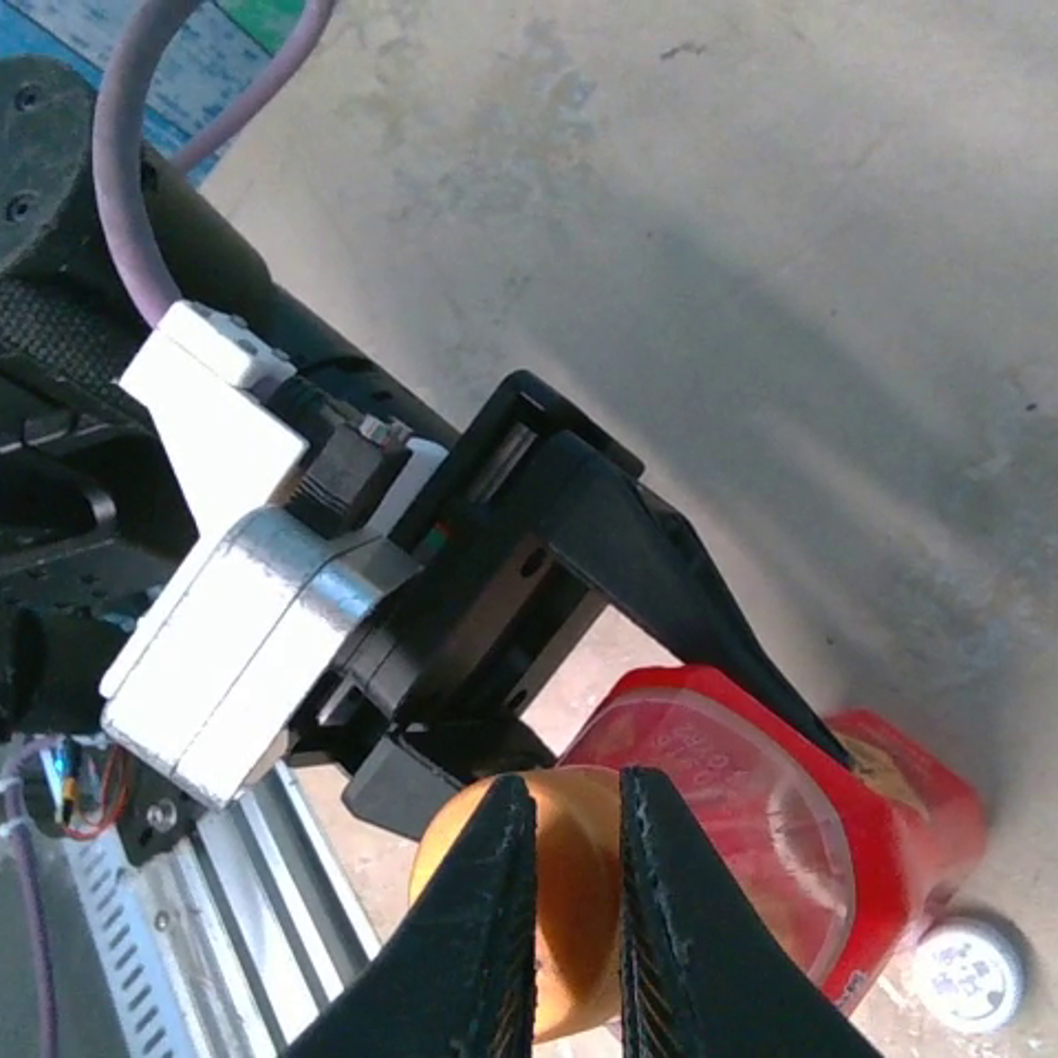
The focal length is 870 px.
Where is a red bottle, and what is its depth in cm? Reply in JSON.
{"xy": [843, 858], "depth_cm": 12.8}
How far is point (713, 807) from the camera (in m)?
0.14
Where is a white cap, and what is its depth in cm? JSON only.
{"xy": [970, 979], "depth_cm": 24.9}
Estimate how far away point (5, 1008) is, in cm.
46.4
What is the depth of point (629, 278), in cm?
38.4
